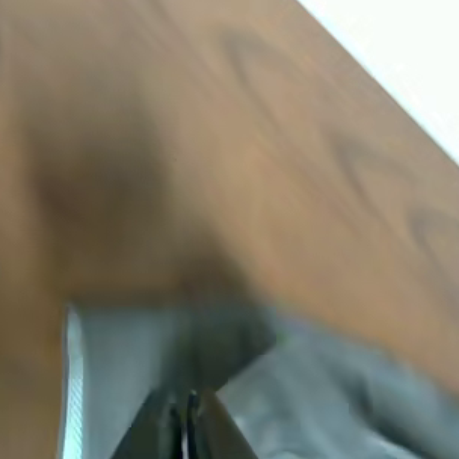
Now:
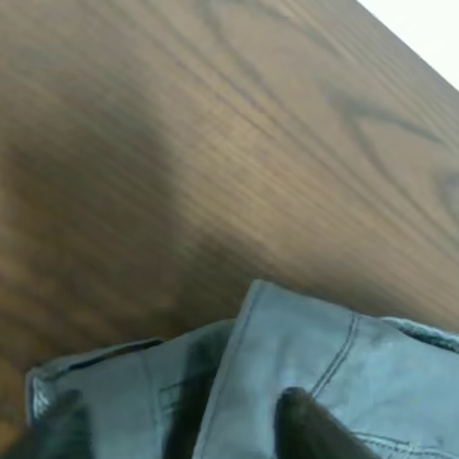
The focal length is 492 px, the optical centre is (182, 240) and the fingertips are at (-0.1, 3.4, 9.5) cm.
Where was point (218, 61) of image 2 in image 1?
[239, 97]
